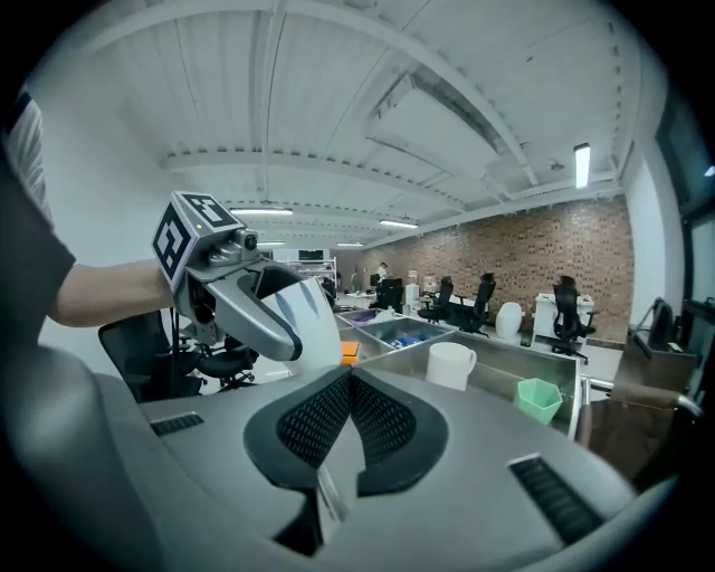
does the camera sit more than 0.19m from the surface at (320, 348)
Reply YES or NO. NO
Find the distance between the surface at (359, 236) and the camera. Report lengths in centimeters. Somewhere near 504.5cm.
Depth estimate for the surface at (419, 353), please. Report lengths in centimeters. The camera is 39.0cm from the surface at (419, 353).
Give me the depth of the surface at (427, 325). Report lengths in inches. Estimated at 21.5in.
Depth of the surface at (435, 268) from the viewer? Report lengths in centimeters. I'd estimate 438.7cm.
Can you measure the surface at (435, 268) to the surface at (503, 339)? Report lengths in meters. About 2.483m apart.
